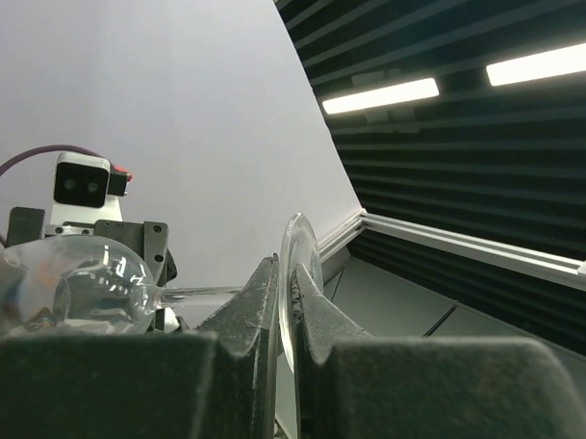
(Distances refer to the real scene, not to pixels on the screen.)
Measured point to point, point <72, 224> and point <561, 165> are 2476 mm apart.
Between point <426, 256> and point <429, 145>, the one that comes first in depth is point <429, 145>.
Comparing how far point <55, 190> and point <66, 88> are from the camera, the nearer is point <55, 190>.
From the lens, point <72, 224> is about 326 mm away.
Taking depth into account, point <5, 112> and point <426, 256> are 3621 mm apart.
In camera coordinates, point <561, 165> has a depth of 2103 mm.
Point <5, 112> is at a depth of 671 mm.
